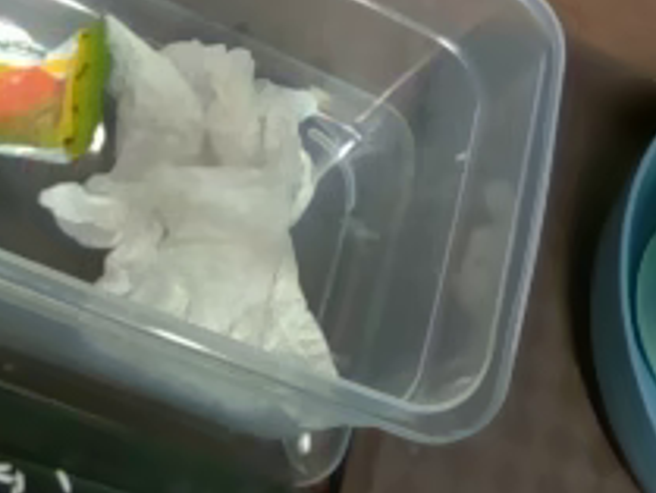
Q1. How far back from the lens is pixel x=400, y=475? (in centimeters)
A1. 33.9 cm

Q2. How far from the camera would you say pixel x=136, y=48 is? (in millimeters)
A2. 319 mm

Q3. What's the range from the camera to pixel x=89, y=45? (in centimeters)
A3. 30.9 cm

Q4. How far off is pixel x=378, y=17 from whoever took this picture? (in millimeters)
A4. 308 mm

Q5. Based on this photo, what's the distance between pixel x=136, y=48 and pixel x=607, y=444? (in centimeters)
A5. 21.3 cm

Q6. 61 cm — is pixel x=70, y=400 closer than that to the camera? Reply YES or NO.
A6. YES

